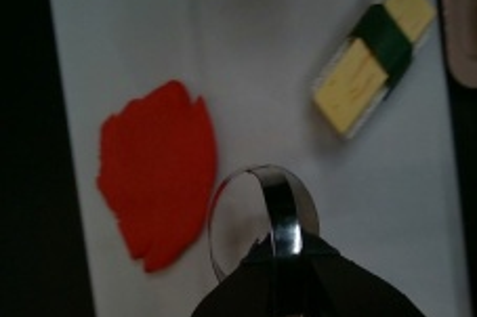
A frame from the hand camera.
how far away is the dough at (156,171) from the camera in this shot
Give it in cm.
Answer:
In this image, the depth of the dough at (156,171) is roughly 23.8 cm.
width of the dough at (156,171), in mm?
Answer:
The physical width of the dough at (156,171) comes out to 87 mm.
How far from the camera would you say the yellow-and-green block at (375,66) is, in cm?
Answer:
The range from the camera to the yellow-and-green block at (375,66) is 20.1 cm.
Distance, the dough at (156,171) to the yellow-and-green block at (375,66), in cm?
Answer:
The distance of the dough at (156,171) from the yellow-and-green block at (375,66) is about 15.8 cm.
